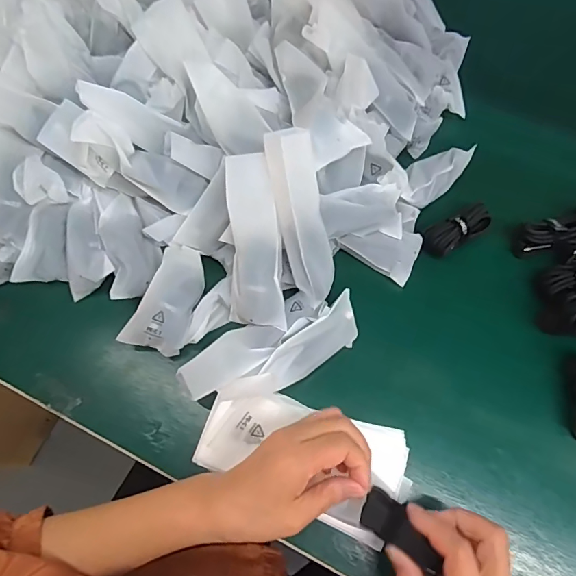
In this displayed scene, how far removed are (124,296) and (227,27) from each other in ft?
0.941

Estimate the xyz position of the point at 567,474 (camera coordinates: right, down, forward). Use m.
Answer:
(0.249, 0.166, 0.367)

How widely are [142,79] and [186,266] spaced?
19.5 centimetres

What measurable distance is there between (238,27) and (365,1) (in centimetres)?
14.4

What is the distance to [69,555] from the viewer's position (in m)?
0.312

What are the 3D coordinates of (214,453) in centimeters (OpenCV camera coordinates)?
(-6.3, 14.3, 37.2)

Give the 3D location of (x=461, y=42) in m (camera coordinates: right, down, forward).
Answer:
(0.215, -0.301, 0.542)

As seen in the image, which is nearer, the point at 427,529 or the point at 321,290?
the point at 427,529

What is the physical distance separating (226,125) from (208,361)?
222mm

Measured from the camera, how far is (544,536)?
0.348m

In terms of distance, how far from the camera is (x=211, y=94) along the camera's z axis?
1.367ft

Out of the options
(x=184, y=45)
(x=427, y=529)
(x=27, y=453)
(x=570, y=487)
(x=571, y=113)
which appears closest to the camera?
(x=427, y=529)

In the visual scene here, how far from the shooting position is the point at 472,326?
16.98 inches

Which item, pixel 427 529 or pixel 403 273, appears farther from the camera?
pixel 403 273

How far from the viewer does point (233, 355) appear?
38.4cm

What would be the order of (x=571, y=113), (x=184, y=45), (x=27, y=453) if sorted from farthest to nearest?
(x=27, y=453), (x=571, y=113), (x=184, y=45)

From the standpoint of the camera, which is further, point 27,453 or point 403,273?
point 27,453

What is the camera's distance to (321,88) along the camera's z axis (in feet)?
1.373

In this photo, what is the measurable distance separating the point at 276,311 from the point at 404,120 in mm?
239

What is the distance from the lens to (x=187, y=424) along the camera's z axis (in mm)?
412

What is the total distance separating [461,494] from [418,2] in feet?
1.846

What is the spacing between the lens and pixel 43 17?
0.421m

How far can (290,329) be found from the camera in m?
0.398
